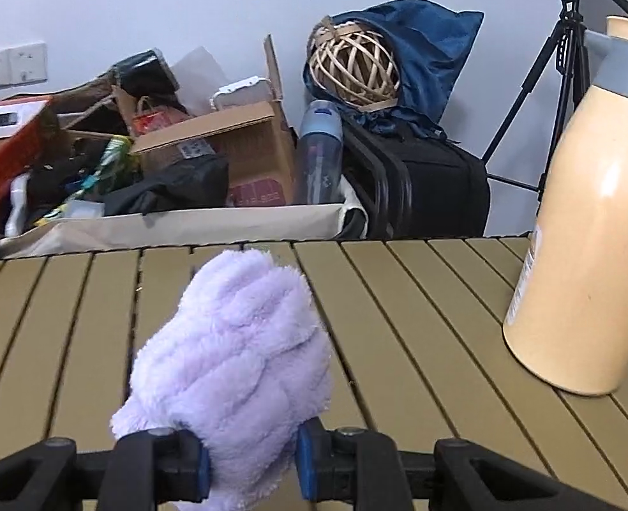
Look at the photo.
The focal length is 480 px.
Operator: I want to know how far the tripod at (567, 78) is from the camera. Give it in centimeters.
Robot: Roughly 92.5 cm
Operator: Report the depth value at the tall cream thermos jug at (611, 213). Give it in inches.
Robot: Roughly 12.3 in
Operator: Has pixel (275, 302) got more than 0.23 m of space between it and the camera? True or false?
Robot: False
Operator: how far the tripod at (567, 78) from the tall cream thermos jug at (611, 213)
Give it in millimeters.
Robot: Roughly 800 mm
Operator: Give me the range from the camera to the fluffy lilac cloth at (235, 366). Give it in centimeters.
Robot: Roughly 11.7 cm
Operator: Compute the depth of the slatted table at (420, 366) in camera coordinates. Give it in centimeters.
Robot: Roughly 39.5 cm
